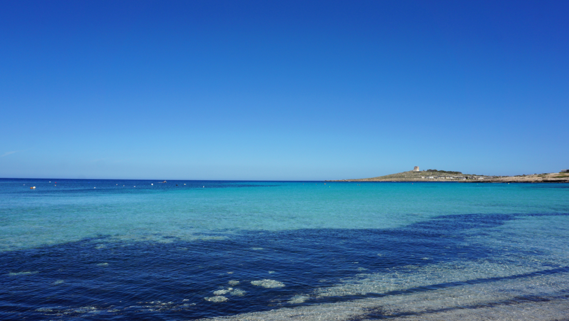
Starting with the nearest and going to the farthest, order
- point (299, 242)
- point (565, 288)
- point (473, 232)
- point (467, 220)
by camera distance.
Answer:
point (565, 288) < point (299, 242) < point (473, 232) < point (467, 220)

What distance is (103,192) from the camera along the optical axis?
76.8 meters

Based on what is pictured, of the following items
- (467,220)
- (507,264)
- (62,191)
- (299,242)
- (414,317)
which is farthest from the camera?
(62,191)

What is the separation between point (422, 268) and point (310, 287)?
5.16 meters

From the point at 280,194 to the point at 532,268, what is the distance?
62183 mm

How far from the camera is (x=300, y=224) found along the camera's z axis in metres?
25.0

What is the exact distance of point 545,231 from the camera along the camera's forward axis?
845 inches

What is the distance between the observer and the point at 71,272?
12.0 m

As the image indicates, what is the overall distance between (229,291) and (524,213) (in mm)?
34457

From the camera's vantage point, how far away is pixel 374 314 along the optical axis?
8359 mm

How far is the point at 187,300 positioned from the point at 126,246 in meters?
9.18

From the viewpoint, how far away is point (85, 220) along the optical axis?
1059 inches

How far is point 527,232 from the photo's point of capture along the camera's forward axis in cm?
2092

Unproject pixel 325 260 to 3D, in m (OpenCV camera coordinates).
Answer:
(1.85, 4.46, 13.90)

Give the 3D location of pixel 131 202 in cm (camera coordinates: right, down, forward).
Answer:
(-2378, 653, 4816)

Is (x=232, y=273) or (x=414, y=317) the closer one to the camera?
(x=414, y=317)

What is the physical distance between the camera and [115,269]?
12469 mm

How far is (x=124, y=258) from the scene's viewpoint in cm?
1422

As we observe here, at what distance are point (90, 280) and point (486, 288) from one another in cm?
1379

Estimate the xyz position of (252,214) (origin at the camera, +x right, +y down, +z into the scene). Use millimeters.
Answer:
(-3270, 5538, 32156)

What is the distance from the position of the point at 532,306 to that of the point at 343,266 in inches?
244

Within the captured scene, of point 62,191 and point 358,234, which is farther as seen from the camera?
point 62,191

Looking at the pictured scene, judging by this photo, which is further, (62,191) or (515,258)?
(62,191)
